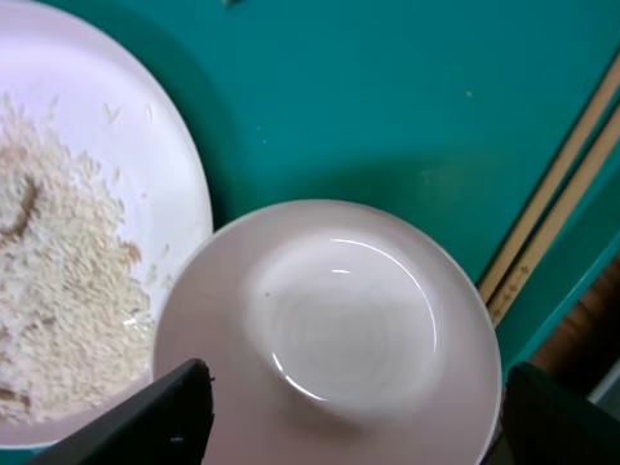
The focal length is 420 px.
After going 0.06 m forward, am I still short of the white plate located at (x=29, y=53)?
yes
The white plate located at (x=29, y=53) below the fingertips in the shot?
no
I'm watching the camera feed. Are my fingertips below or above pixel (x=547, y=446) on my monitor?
above
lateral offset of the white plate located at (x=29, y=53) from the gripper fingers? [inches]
left: 5.4
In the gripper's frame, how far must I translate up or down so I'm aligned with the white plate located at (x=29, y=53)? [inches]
up: 2.6
